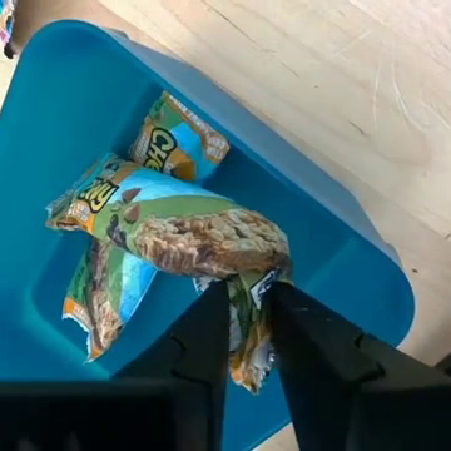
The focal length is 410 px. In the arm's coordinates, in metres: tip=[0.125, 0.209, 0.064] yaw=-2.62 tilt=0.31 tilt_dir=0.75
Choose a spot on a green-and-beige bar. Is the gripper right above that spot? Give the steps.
Green-and-beige bar: at (174, 232)
Spot straight below the gripper: (250, 296)
Offset right in the picture ≈ -0.023 m
Offset up in the picture ≈ 0.013 m
Picture right, in the arm's axes = (cos(yaw), sin(yaw)) = (cos(-2.62), sin(-2.62)) = (-0.867, -0.498)
Picture up, in the arm's axes = (-sin(yaw), cos(yaw)) = (0.498, -0.867)
Move = offset right × picture right + offset up × picture up = -0.023 × (-0.867, -0.498) + 0.013 × (0.498, -0.867) = (0.026, 0.000) m
Goal = tip + move = (0.125, 0.209) + (0.026, 0.000) = (0.151, 0.209) m
Distance to move = √(0.026² + 0.000²) = 0.026 m
Lined up (within 0.02 m)? 0.026 ≥ 0.02, so no
